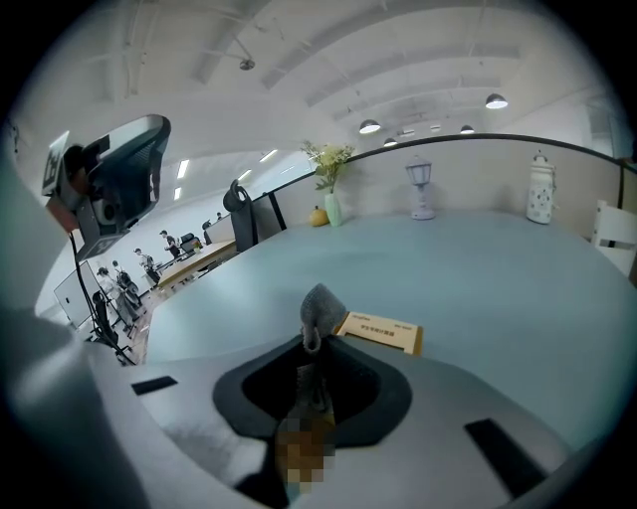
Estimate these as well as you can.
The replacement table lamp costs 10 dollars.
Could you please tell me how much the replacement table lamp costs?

10 dollars

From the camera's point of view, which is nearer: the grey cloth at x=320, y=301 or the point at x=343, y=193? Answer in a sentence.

Looking at the grey cloth at x=320, y=301 and the point at x=343, y=193, the camera sits closer to the grey cloth at x=320, y=301.

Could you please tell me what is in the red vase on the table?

The vase is actually pale green; it holds leafy stems.

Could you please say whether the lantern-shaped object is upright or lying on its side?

The lantern-shaped object is standing upright.

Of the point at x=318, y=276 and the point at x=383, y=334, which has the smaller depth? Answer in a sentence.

Of the point at x=318, y=276 and the point at x=383, y=334, the lower depth value goes to the point at x=383, y=334.

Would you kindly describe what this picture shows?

A wide-angle view from a gripper shows a pale tabletop with a few decorative items and a small box, in a bright office with people in the background.

